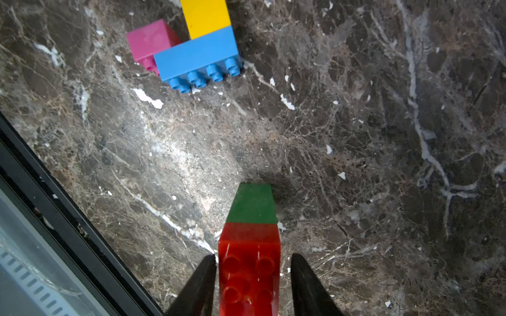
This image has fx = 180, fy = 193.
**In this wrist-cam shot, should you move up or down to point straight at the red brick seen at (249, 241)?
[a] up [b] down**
[a] up

